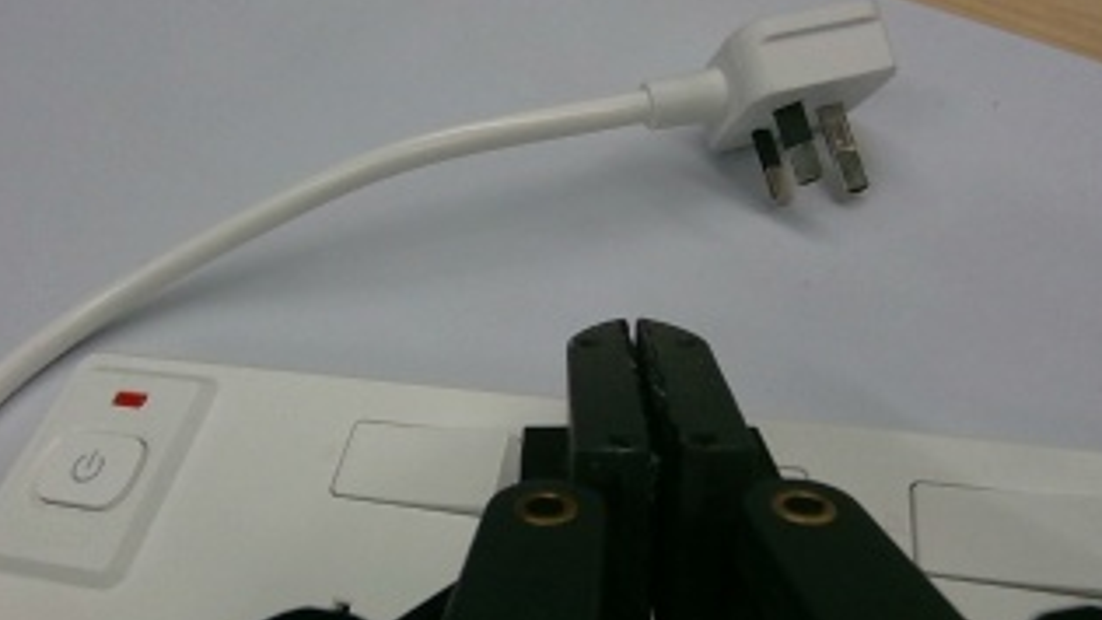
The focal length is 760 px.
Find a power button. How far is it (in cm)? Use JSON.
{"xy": [89, 464], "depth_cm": 12.8}
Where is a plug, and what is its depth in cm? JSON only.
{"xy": [799, 64], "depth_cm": 15.6}
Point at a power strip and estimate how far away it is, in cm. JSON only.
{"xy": [225, 495], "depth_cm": 12.4}
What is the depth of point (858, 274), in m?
0.164
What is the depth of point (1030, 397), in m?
0.142
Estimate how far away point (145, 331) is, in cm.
18.1
